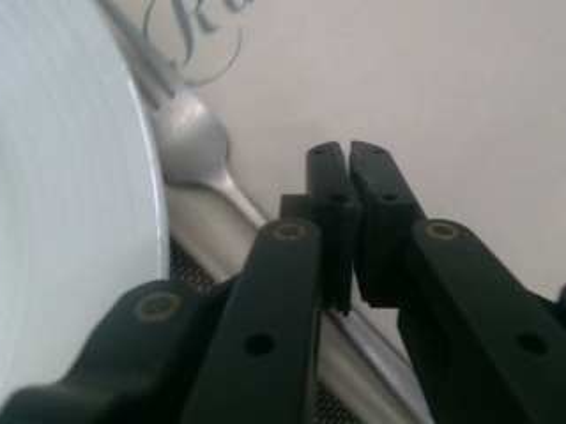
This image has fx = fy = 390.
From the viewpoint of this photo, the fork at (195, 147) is 0.12 metres away.
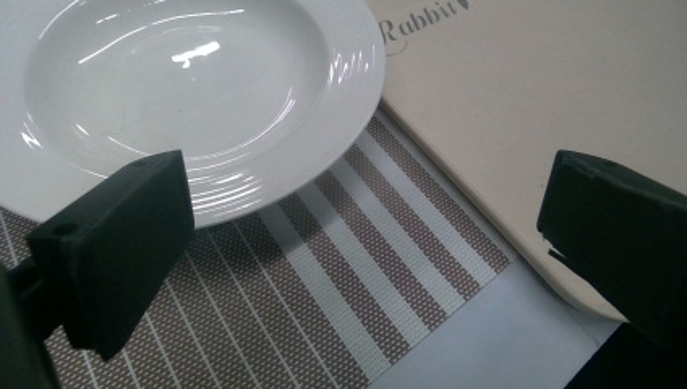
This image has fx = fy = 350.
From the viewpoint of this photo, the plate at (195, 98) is 0.20 metres away.
